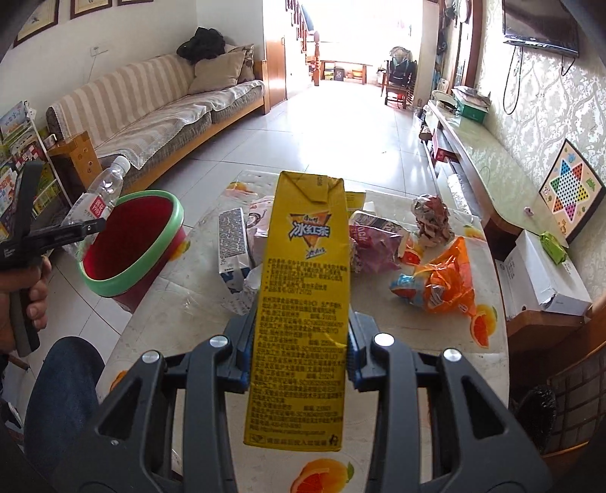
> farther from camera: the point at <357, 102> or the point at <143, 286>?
The point at <357, 102>, I'd say.
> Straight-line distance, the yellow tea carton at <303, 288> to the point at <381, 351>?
Somewhere around 0.039 m.
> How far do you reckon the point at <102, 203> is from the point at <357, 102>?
Around 3.022 m.
